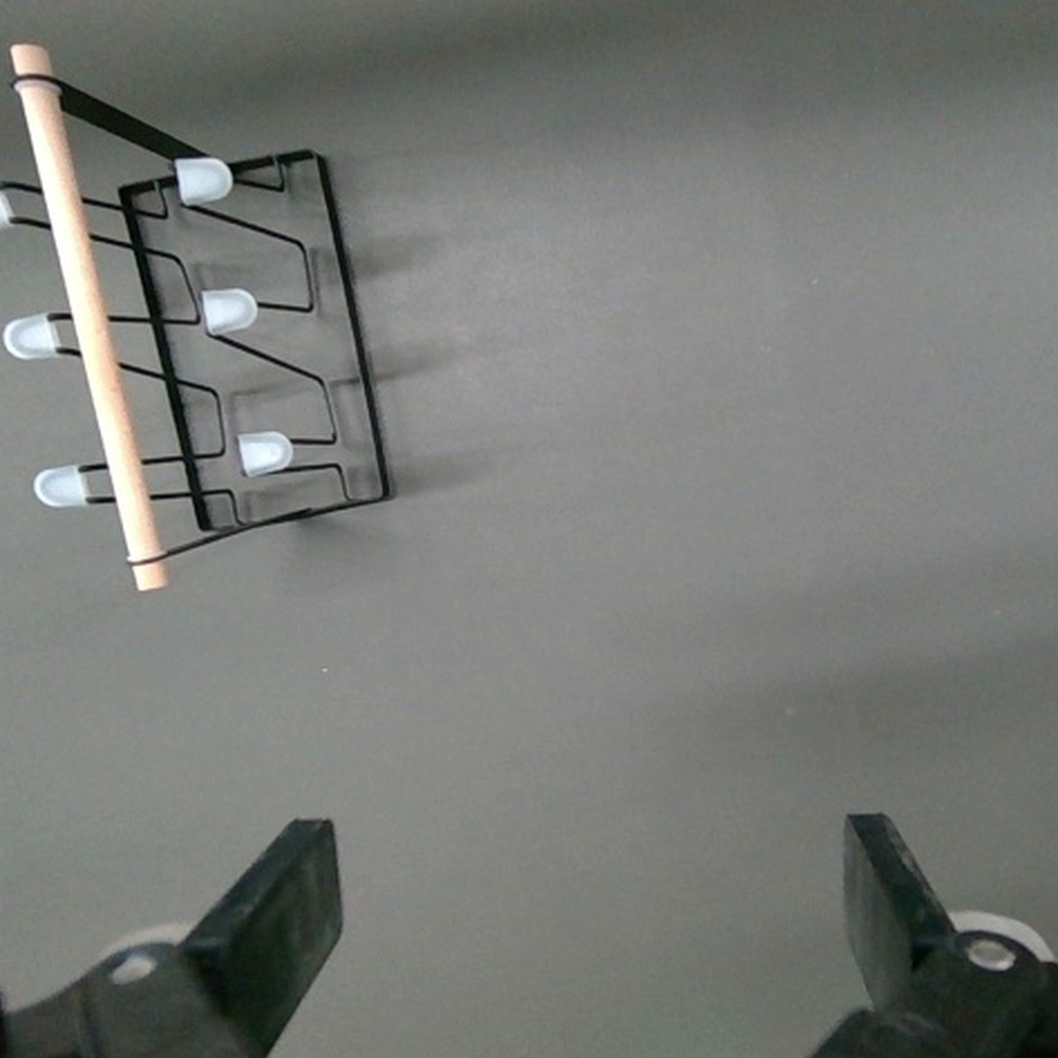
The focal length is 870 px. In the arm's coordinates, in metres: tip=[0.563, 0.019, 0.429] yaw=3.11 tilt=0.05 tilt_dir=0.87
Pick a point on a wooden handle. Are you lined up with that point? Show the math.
Wooden handle: pixel (39, 95)
Going straight down, the gripper lands at: (655, 556)
Offset right in the picture ≈ -0.269 m
Offset up in the picture ≈ 0.241 m
Picture right, in the arm's axes = (cos(yaw), sin(yaw)) = (cos(3.11), sin(3.11)) = (-1.000, 0.032)
Picture up, in the arm's axes = (-sin(yaw), cos(yaw)) = (-0.032, -1.000)
Move = offset right × picture right + offset up × picture up = -0.269 × (-1.000, 0.032) + 0.241 × (-0.032, -1.000) = (0.261, -0.250) m
Goal = tip + move = (0.563, 0.019) + (0.261, -0.250) = (0.824, -0.231) m
Length of the move = √(0.261² + (-0.250)²) = 0.361 m
Lined up (within 0.02 m)? 0.361 ≥ 0.02, so no
